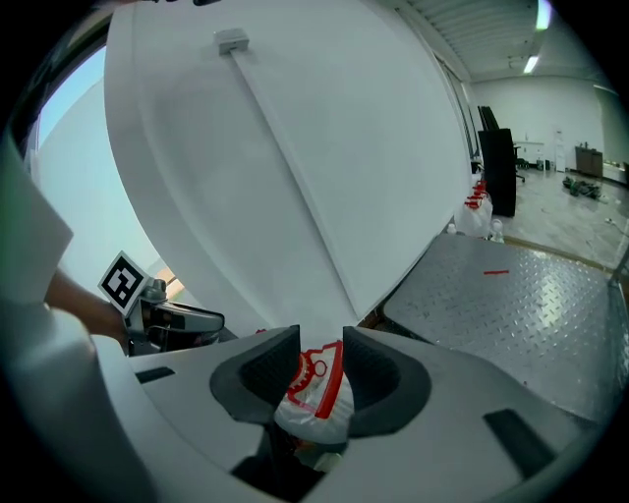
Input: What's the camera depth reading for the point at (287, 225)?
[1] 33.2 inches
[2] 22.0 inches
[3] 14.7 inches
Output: 3
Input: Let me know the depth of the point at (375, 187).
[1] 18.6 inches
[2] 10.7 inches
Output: 1
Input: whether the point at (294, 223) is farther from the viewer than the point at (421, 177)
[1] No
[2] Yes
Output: 1
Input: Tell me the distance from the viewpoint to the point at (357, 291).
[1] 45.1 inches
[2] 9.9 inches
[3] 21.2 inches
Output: 3
